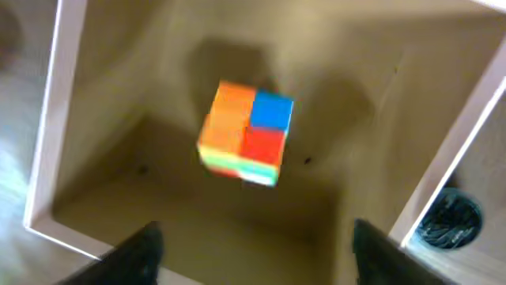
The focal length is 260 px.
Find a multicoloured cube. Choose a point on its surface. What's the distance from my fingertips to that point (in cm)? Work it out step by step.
Where the fingertips would meet: pixel (250, 235), depth ≈ 9.5 cm
Multicoloured cube: pixel (247, 123), depth ≈ 16.8 cm
Forward = object depth − fingertip depth = 16.8 − 9.5 = 7.3 cm
Right of the fingertips ≈ -0.2 cm
Down from the fingertips ≈ -4.6 cm
Distance = √(forward² + right² + down²) = √(7.3² + (-0.2)² + (-4.6)²) = 8.6 cm
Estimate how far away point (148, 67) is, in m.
0.199
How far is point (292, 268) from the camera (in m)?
0.188
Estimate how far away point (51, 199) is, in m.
0.148
